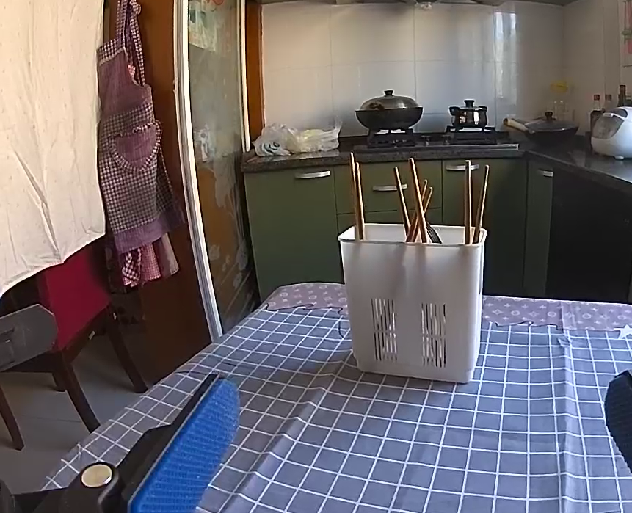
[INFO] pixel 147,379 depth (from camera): 1.8 metres
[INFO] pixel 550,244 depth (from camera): 1.6 metres
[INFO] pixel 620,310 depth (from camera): 0.5 metres
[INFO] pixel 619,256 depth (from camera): 1.1 metres
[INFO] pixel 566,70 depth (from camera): 2.1 metres
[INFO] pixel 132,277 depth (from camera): 1.5 metres
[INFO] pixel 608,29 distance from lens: 1.7 metres
